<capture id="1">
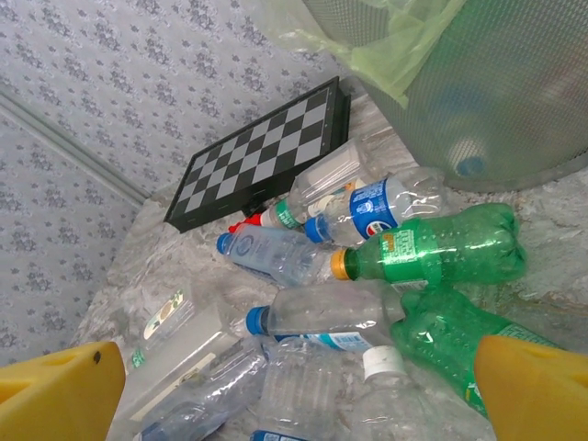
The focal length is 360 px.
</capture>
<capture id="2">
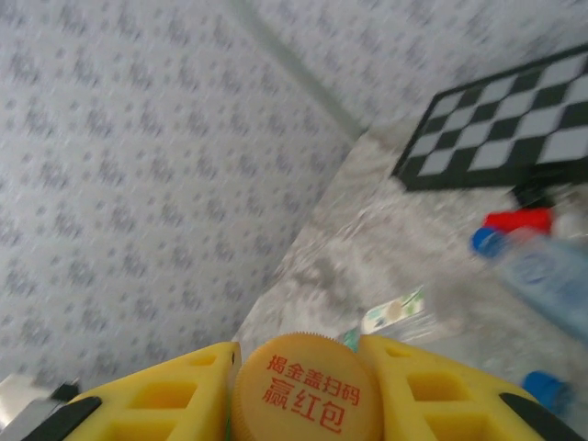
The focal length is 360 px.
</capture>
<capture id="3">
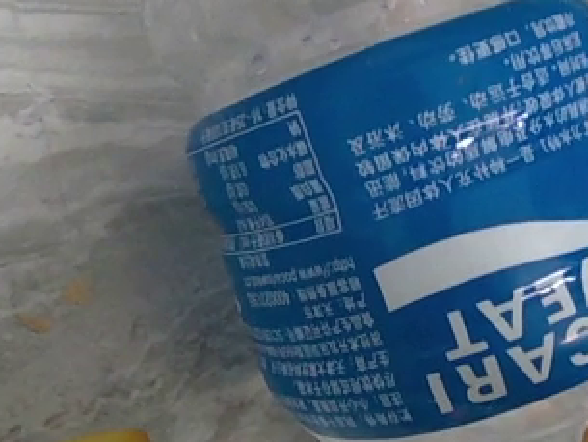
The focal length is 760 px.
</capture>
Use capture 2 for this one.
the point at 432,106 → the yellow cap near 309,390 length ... 0.606 m
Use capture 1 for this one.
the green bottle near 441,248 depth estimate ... 0.271 m
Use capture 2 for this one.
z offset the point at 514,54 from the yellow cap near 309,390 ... 0.437 m
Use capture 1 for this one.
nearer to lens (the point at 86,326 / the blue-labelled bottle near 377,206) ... the blue-labelled bottle near 377,206
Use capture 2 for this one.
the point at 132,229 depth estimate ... 0.656 m
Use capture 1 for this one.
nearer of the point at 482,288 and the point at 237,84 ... the point at 482,288
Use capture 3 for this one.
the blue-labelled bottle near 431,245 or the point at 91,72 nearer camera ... the blue-labelled bottle near 431,245
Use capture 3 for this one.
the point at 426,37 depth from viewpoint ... 0.083 m
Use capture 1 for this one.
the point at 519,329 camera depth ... 0.221 m
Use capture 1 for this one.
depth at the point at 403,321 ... 0.269 m
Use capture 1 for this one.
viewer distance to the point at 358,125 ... 0.535 m
